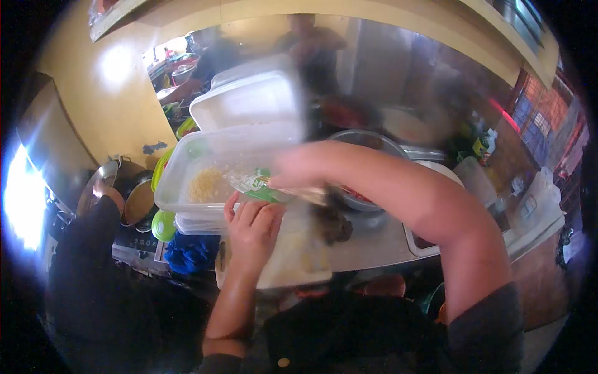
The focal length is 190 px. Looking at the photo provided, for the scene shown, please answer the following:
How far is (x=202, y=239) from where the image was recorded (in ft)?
1.516

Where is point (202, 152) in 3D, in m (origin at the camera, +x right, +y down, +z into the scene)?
(-0.337, -0.121, 0.566)

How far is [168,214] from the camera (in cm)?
46.6

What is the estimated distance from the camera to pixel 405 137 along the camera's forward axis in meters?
0.780

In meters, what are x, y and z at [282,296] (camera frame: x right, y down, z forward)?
(-0.055, 0.285, 0.448)

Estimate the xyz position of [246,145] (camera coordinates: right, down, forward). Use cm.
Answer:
(-16.3, -12.4, 52.0)

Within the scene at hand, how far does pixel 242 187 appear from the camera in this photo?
392 mm

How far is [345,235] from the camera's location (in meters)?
0.520

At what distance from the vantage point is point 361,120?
2.475ft

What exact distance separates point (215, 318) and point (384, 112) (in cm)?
102.1

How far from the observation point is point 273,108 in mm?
482

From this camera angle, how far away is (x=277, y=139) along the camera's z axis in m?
0.503

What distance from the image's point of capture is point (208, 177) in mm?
478

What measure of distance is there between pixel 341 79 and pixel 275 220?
3.867ft
